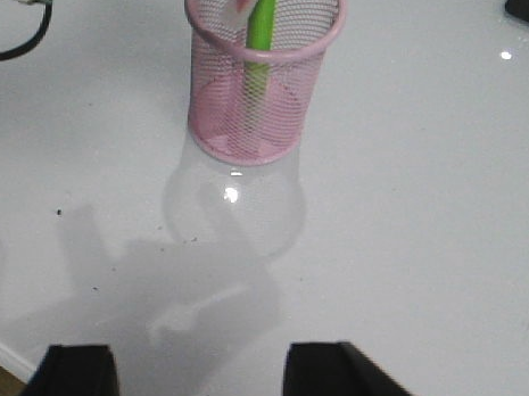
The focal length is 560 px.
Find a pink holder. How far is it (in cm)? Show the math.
Location: (250, 95)
Edge pixels: (191, 69), (319, 69)
Span in the image = 319 - 191 = 128 px
Actual span ≈ 7.3 cm
Depth = focal length * actual span / span in the image = 560 * 7.3 / 128 = 31.9 cm
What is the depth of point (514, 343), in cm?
32.1
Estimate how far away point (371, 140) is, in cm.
38.9
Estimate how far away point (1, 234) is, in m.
0.345
